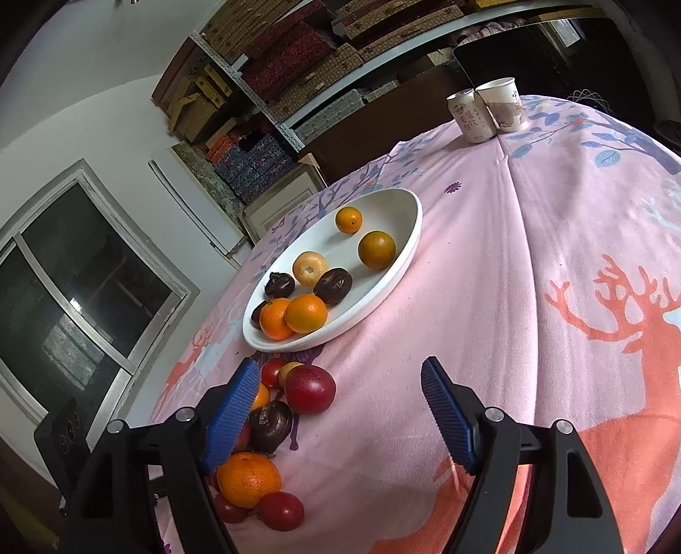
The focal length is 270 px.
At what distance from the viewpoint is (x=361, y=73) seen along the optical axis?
3.140ft

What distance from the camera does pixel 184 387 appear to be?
375 millimetres

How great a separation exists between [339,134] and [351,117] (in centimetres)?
11.2

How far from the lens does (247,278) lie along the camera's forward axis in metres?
0.582

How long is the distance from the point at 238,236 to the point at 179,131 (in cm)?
89.3

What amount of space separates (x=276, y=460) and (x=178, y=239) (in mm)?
1511

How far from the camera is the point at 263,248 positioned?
0.690 metres

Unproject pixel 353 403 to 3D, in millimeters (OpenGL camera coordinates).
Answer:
(9, -90, -176)

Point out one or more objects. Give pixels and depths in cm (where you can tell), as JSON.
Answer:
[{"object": "dark fruit", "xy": [269, 424], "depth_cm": 18.1}, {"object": "paper cup", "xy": [503, 105], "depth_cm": 29.3}, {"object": "can", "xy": [472, 115], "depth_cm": 33.7}, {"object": "white oval plate", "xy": [409, 221]}]

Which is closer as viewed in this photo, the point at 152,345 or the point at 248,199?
the point at 152,345

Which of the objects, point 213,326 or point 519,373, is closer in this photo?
point 519,373

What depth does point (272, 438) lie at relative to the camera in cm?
17.5

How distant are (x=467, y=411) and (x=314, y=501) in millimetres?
126

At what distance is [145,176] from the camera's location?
121.3 cm

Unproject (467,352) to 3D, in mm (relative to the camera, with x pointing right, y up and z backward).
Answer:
(78, -46, -147)

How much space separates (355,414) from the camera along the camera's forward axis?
0.167 m

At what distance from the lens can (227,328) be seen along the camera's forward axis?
1.439 feet

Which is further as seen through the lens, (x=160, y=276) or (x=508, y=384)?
(x=160, y=276)
